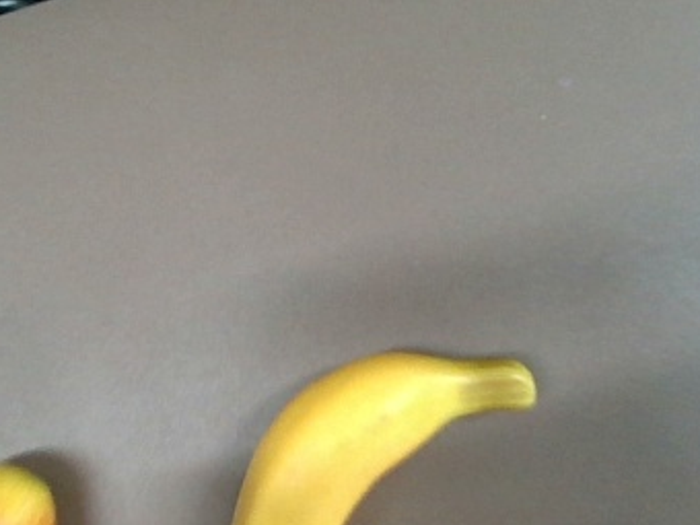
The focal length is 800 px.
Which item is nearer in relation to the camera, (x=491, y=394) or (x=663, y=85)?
(x=491, y=394)

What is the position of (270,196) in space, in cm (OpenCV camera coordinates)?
(-3.0, -2.4, 29.8)

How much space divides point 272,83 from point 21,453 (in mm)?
167

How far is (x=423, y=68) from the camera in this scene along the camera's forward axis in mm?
307

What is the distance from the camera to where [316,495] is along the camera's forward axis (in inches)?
9.66

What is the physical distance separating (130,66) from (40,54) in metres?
0.036

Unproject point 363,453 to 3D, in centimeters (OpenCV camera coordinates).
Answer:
(0.4, 6.1, 25.1)

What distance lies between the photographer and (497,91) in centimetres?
30.6

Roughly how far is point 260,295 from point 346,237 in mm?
38

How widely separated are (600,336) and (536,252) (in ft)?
0.122

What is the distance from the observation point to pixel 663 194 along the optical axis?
0.301m

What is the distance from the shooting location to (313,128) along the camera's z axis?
30.2 centimetres

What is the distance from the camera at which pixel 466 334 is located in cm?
29.2

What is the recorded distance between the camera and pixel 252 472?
0.845ft

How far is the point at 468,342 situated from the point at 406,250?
0.131ft

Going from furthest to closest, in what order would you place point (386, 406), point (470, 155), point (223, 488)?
point (470, 155)
point (223, 488)
point (386, 406)

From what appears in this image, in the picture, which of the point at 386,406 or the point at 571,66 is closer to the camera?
the point at 386,406

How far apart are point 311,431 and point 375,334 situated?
2.07 inches

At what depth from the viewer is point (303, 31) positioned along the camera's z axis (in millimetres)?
308

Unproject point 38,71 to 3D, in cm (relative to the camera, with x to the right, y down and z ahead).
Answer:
(-12.0, -7.4, 30.3)

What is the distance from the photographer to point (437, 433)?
0.939ft

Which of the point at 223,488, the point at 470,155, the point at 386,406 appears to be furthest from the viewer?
the point at 470,155

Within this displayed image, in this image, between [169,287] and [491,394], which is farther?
[169,287]
